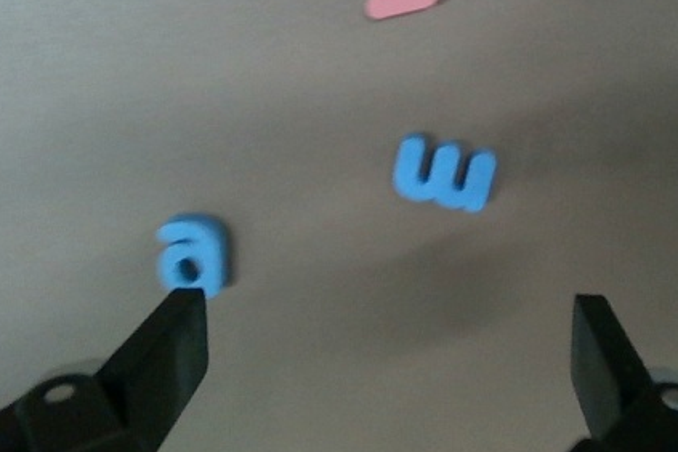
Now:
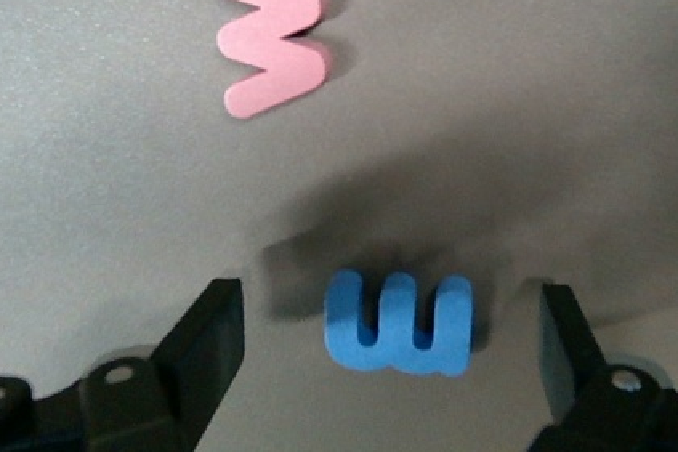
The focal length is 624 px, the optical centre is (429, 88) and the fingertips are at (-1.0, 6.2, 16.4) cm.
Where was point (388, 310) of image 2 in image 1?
[441, 161]
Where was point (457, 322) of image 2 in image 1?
[484, 176]
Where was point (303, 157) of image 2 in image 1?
[406, 52]
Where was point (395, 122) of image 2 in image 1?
[470, 39]
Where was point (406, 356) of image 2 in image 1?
[444, 194]
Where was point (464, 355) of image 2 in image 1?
[482, 198]
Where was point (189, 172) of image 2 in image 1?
[329, 49]
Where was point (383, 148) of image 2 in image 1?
[459, 54]
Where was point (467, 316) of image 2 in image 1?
[491, 172]
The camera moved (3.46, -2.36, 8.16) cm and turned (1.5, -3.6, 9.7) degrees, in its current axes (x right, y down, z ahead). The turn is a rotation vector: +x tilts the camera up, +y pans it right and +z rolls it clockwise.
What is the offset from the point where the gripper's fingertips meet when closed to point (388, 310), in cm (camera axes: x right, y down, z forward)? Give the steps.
Same point in image 1: (441, 161)
Lens distortion: small
With the camera's turn undone = (441, 161) rotated by (-1.5, 3.6, -9.7) degrees = (494, 171)
Shift in y = 171 - 310 = -139 px
Pixels from centre = 171 - 88 = 83 px
Depth = (focal length × move down - pixels from centre × move ahead) / shift = (624 × (-2.36) - 83 × 8.16) / (-139) = (-1472.64 - 677.28) / (-139) = -2149.92 / (-139) = 15.5 cm
Right of the camera = (x - centre x) × depth / focal length = (388 - 429) × 15.5 / 624 = -1.0 cm
Down from the camera = (y - centre y) × depth / focal length = (310 - 88) × 15.5 / 624 = 5.5 cm
Offset = (right, down, depth) - fingertips = (-1.0, 5.5, 15.5) - (-1.0, 6.2, 16.4) = (0.0, -0.7, -0.9) cm
If I closed now, would that point be between the fingertips? yes
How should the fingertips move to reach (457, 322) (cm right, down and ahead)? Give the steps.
Same point in image 1: (484, 176)
Lens distortion: small
With the camera's turn undone = (484, 176) rotated by (-1.5, 3.6, -9.7) degrees = (540, 179)
Shift in y = 179 - 322 = -143 px
Pixels from centre = 179 - 88 = 91 px
Depth = (focal length × move down - pixels from centre × move ahead) / shift = (624 × (-2.36) - 91 × 8.16) / (-143) = (-1472.64 - 742.56) / (-143) = -2215.2 / (-143) = 15.5 cm
Right of the camera = (x - centre x) × depth / focal length = (457 - 429) × 15.5 / 624 = 0.7 cm
Down from the camera = (y - centre y) × depth / focal length = (322 - 88) × 15.5 / 624 = 5.8 cm
Offset = (right, down, depth) - fingertips = (0.7, 5.8, 15.5) - (-1.0, 6.2, 16.4) = (1.7, -0.4, -0.9) cm
If I closed now, would that point be between the fingertips? yes
